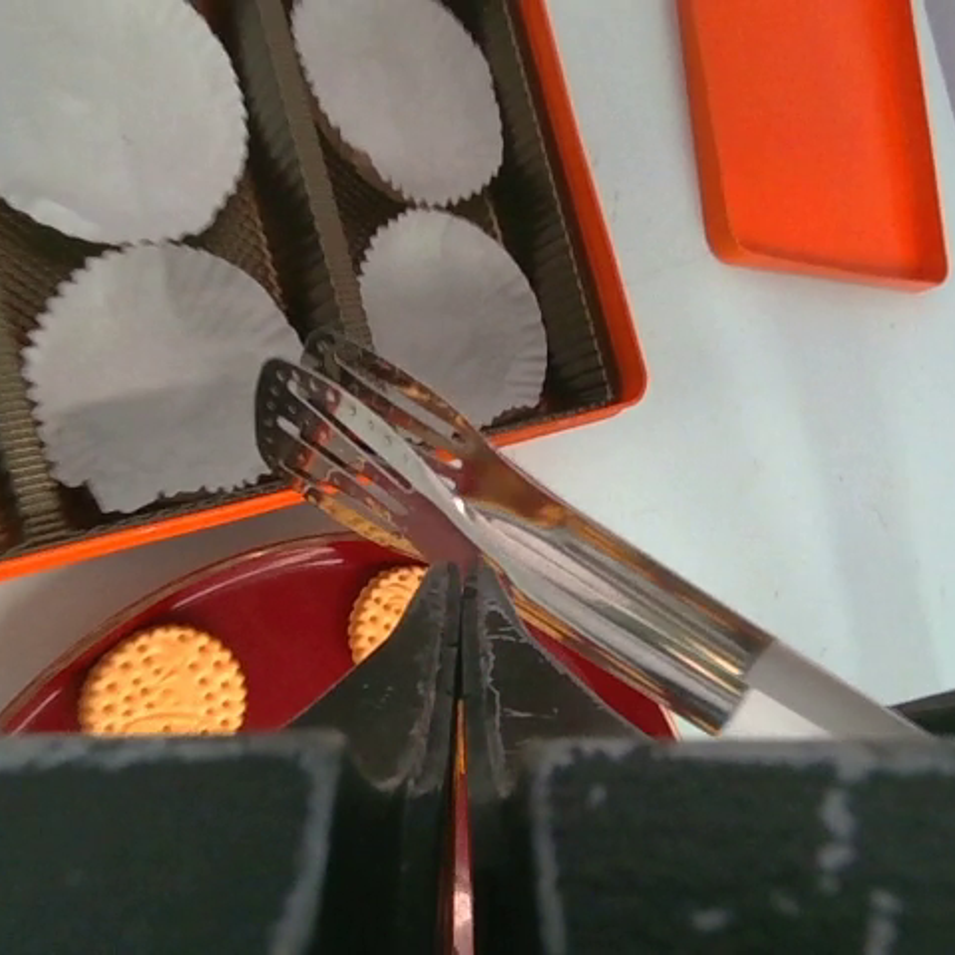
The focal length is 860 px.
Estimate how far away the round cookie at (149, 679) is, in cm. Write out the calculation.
Physical span ≈ 4.6 cm
Edges: (88, 679), (243, 679)
Apparent span = 243 − 88 = 155 px
Distance from the camera = focal length × physical span / apparent span = 860 × 4.6 / 155 = 25.5 cm
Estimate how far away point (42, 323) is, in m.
0.25
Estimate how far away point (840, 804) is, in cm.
3.2
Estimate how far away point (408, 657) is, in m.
0.10
